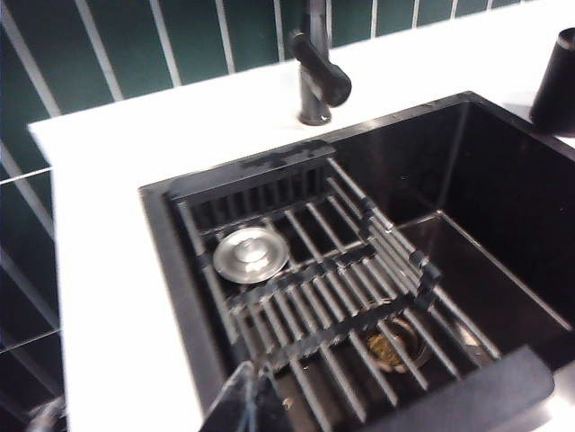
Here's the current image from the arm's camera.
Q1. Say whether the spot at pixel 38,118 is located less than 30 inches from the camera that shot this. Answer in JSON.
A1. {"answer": true}

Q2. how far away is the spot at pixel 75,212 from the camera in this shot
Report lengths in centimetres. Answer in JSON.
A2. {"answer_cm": 45.7}

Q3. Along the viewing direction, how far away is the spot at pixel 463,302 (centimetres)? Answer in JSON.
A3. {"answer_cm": 58.0}

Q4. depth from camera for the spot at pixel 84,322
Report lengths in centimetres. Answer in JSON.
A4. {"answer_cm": 35.1}

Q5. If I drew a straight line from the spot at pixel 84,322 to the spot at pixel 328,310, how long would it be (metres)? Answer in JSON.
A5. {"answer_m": 0.233}

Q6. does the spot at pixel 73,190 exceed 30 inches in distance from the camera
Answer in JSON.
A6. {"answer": false}

